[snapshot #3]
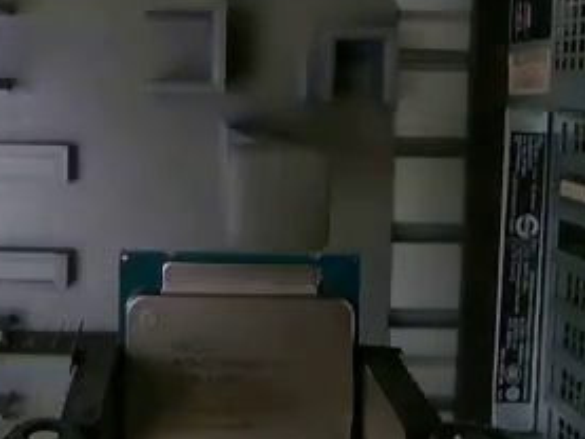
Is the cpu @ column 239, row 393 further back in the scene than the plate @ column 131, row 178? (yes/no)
No.
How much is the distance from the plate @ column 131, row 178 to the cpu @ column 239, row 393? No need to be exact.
9 in.
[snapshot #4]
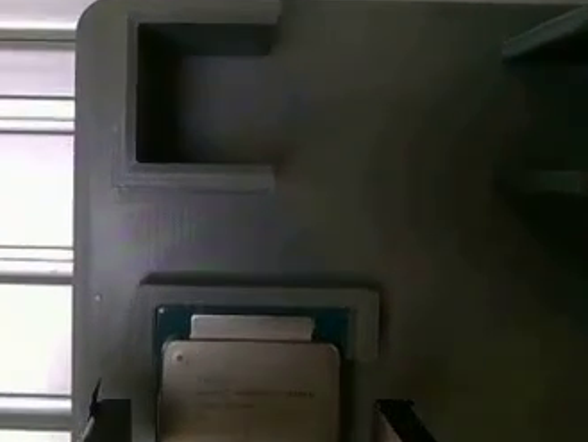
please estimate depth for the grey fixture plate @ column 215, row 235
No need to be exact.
7 in.
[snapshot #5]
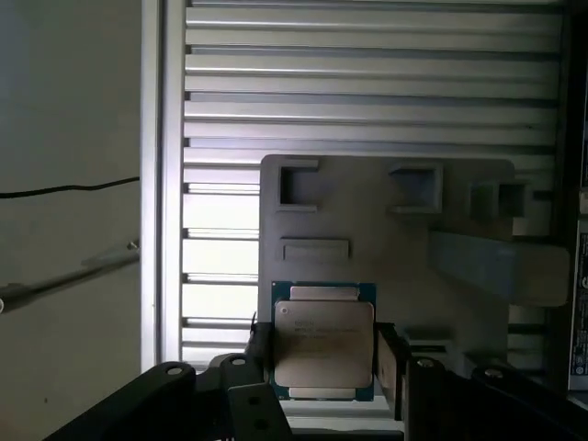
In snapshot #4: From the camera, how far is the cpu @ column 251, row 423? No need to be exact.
7 in.
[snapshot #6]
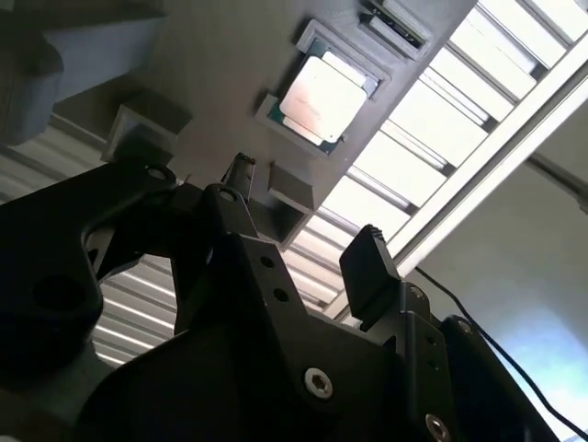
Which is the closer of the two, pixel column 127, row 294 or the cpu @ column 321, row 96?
The cpu @ column 321, row 96.
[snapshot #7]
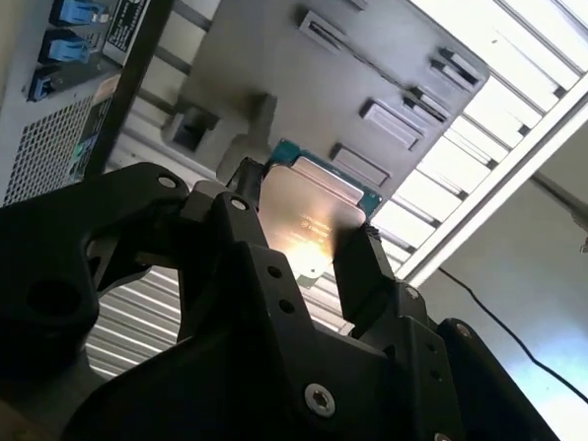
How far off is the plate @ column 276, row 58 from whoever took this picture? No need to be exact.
13 in.
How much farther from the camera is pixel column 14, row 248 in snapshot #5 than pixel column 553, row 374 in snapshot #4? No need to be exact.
38 in.
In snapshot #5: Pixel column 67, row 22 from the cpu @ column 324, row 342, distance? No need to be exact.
55 in.
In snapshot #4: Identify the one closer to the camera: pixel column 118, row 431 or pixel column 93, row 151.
Pixel column 118, row 431.
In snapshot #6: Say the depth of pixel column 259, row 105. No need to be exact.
9 in.
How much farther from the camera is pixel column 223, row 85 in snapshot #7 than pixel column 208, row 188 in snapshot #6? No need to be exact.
9 in.
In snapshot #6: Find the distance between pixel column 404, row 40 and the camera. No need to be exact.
8 in.
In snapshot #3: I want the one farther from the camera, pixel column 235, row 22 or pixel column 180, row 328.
Pixel column 235, row 22.
